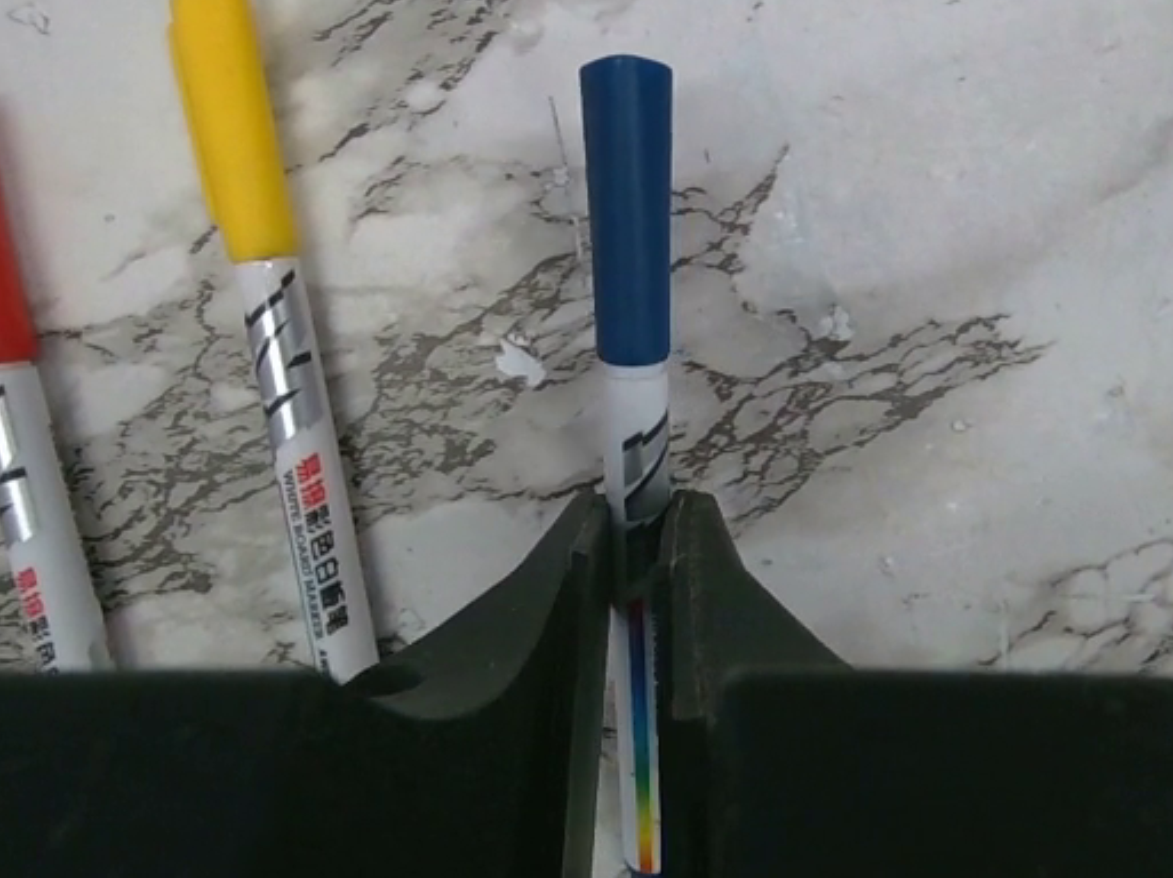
Q: The blue cap at pixel (623,90) — depth? A rough figure will do. Spell it out.
A: twelve centimetres
Q: I'd like the real length of the blue cap at pixel (623,90), please. A rough figure will do. Spell it out.
A: four centimetres
Q: Teleop here, how wide is the blue cap at pixel (623,90) so I can set the jaws? A rough figure will do. Spell it out.
A: one centimetre
